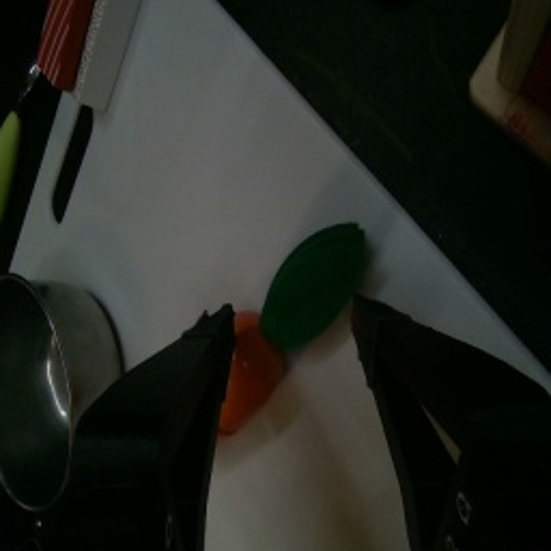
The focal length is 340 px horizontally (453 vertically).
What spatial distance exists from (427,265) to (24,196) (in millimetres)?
323

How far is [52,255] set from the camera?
27.4 centimetres

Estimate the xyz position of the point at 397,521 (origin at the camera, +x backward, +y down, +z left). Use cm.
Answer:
(-15.5, 8.6, -5.5)

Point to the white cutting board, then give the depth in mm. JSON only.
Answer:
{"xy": [194, 196], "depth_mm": 201}

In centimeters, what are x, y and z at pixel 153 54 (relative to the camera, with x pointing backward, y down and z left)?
(-21.0, -10.3, 7.7)

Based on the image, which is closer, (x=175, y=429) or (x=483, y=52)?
(x=175, y=429)

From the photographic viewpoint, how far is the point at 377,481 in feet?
0.519

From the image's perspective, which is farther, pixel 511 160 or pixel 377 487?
pixel 377 487

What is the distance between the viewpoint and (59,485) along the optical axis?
0.227 metres

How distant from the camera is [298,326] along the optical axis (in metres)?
0.154

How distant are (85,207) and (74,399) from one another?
0.371 feet

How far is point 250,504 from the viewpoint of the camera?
0.634ft

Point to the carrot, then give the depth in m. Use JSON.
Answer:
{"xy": [250, 382], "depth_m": 0.156}

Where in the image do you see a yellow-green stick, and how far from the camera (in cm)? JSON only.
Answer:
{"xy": [11, 153], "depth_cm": 28.5}

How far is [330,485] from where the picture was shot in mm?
169

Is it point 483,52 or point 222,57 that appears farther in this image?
point 222,57

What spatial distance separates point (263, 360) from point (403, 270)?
2.79 inches

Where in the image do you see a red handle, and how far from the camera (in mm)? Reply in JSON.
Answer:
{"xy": [65, 50], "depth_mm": 198}

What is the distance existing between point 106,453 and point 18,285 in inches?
7.94

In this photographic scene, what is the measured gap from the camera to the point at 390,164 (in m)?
0.151

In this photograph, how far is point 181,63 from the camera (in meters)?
0.201
